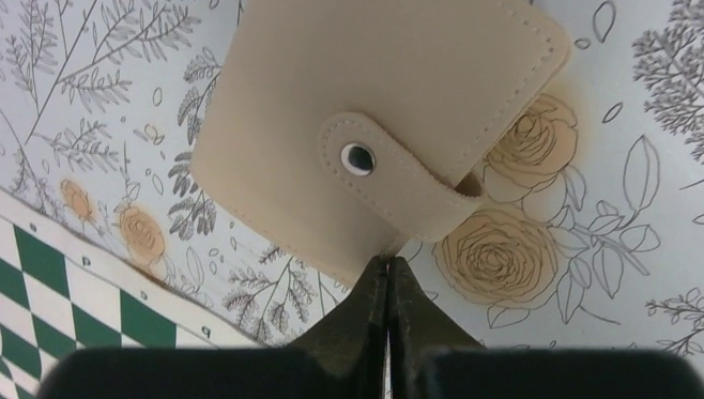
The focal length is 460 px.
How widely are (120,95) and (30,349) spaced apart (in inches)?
9.61

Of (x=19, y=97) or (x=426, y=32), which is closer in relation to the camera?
(x=426, y=32)

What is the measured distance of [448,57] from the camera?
0.107 m

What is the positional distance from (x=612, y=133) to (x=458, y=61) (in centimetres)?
4.4

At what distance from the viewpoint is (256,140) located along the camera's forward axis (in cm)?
14.0

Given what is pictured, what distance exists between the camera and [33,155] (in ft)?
0.751

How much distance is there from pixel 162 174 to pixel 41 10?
0.074m

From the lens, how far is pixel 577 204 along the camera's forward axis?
0.407 ft

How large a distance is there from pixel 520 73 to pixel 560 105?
0.020 metres

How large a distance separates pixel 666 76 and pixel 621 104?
0.011 m

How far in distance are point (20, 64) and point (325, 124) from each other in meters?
0.157

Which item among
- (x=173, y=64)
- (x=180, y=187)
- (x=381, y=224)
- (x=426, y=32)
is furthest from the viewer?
(x=180, y=187)

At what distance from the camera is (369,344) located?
7.8cm

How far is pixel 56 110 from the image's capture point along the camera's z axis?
0.207m

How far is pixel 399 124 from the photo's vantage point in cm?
11.9

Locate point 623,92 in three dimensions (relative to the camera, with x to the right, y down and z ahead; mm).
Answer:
(66, -26, 107)

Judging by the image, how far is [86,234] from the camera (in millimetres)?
241

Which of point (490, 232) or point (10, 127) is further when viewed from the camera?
point (10, 127)

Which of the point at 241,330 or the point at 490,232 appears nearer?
the point at 490,232

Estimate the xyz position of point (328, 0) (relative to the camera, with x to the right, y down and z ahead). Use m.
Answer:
(-0.005, -0.048, 0.114)

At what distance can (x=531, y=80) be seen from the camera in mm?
103

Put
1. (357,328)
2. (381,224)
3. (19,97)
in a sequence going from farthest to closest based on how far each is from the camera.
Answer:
(19,97), (381,224), (357,328)

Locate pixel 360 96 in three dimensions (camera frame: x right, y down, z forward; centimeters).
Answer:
(0.2, -2.6, 12.0)
